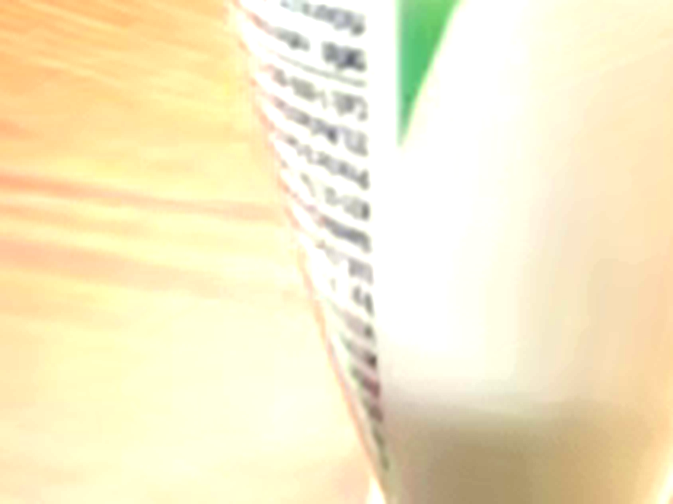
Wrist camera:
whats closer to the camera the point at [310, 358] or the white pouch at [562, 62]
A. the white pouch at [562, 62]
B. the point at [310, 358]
A
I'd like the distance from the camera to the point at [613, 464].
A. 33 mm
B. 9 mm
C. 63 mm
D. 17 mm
C
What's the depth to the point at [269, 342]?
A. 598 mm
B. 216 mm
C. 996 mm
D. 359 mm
D
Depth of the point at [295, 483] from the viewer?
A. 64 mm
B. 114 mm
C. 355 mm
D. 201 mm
C
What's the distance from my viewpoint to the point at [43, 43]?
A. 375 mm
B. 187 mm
A
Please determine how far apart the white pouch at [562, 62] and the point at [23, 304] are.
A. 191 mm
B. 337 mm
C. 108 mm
B
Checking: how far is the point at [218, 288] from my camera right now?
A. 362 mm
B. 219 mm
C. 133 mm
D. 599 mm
A
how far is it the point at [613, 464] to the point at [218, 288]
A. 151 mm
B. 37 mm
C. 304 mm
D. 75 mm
C
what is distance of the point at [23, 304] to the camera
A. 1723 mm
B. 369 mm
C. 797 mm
B
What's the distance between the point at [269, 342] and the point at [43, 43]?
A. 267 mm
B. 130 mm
B
